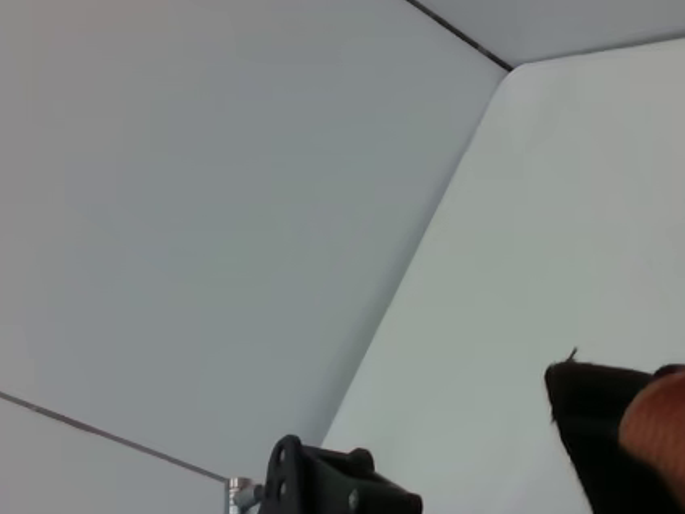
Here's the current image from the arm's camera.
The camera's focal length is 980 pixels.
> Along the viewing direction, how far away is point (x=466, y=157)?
79.9 centimetres
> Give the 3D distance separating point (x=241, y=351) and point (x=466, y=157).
24.0 centimetres
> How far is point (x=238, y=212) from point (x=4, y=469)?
24.6 centimetres
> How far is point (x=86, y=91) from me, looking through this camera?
68.9 centimetres
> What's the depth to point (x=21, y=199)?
68.2 centimetres
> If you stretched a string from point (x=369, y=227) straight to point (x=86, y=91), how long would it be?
23.7 centimetres
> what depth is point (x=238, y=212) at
74.4 centimetres
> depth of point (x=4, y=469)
70.1 centimetres
